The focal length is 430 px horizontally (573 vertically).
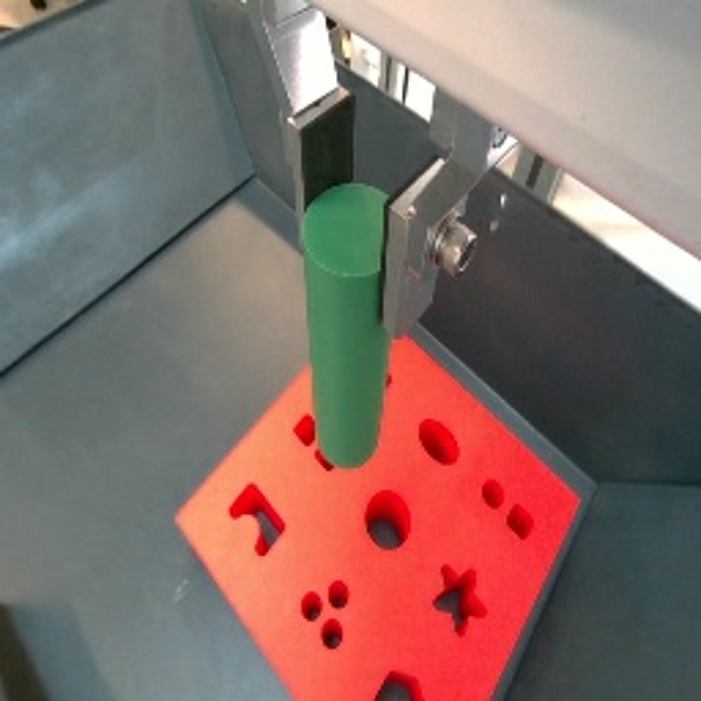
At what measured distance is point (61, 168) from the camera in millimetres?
462

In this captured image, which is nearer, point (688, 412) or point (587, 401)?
point (688, 412)

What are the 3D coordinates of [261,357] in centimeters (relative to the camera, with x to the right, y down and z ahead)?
(-8.6, 0.6, 45.5)

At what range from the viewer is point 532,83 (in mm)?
66

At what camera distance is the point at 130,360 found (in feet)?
1.477

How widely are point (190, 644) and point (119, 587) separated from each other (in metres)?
0.073

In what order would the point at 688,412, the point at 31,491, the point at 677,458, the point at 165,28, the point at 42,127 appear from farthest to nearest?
1. the point at 165,28
2. the point at 42,127
3. the point at 31,491
4. the point at 677,458
5. the point at 688,412

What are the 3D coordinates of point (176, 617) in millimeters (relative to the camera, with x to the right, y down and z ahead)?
(-135, 163, 345)

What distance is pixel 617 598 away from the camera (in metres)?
0.323

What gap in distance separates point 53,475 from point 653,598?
50.5 centimetres

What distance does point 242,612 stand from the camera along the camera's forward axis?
0.991 ft

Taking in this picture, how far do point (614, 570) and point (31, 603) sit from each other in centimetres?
47.2

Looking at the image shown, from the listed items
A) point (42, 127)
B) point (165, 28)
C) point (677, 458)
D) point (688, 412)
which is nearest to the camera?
point (688, 412)

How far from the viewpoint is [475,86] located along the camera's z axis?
0.241ft

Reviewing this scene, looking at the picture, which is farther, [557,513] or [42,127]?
[42,127]

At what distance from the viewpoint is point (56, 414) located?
1.377 feet

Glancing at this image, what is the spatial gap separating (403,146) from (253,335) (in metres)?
0.216

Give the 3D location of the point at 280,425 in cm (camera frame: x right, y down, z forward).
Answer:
(-5.3, 4.9, 36.7)

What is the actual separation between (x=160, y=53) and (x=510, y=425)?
51.6 centimetres

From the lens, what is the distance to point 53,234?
0.457 m

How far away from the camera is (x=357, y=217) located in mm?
140

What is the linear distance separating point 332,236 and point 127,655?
33.0cm

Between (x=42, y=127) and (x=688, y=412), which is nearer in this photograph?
(x=688, y=412)
